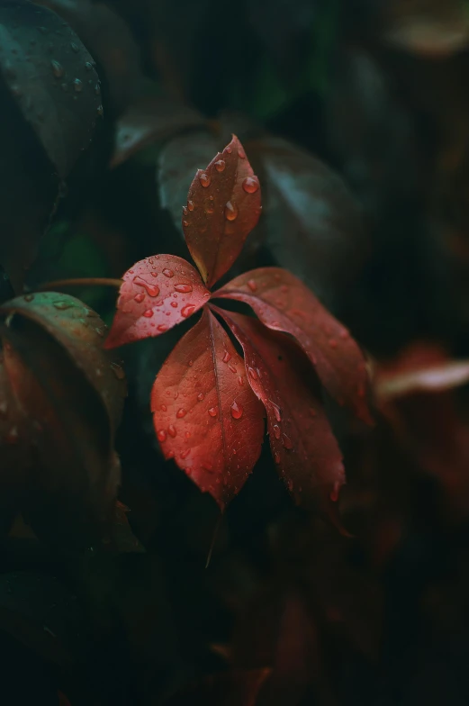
the leaf stem at (80, 283) depth estimate = 21.2 centimetres
the leaf stem at (80, 283) measured width = 0.2 centimetres
depth of the leaf with water beads at (291, 413) = 20.0 centimetres
